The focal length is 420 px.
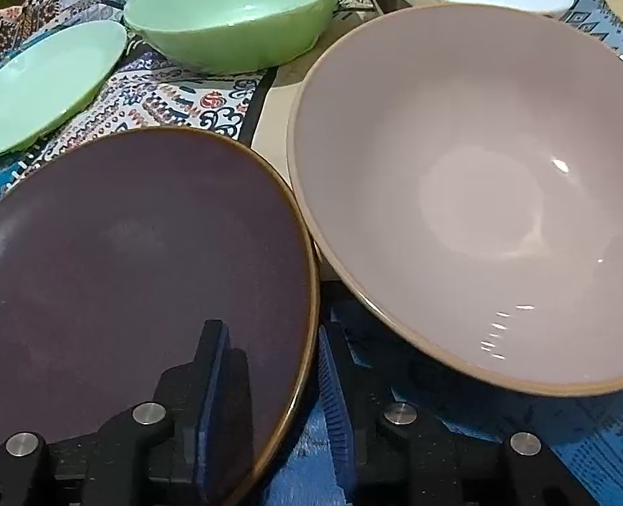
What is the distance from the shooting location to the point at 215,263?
0.460ft

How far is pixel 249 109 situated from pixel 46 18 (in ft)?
3.133

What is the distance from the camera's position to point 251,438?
0.338ft

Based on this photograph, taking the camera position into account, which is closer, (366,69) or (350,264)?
(350,264)

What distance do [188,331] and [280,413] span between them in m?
0.044

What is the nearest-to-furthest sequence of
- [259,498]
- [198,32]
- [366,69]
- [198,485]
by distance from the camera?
[198,485] < [259,498] < [366,69] < [198,32]

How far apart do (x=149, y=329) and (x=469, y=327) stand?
10.6 cm

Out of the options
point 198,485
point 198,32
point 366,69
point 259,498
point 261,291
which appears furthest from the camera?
point 198,32

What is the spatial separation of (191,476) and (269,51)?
210 mm

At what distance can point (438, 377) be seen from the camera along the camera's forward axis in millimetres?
122

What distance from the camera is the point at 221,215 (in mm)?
148

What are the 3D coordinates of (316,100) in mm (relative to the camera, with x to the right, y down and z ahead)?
(2, -51, 135)

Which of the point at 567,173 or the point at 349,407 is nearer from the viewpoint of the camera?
the point at 349,407

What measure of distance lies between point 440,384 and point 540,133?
0.120 meters

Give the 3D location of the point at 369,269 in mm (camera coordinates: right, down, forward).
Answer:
(16, 5, 117)

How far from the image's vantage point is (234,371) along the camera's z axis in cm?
11.6

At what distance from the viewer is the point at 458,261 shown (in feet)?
0.489

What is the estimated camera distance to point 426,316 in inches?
4.56

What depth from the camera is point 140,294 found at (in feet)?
0.471

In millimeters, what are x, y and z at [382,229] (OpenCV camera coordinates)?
(25, -8, 148)

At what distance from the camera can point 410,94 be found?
0.533 feet

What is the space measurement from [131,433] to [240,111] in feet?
0.539

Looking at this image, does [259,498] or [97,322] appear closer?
[259,498]
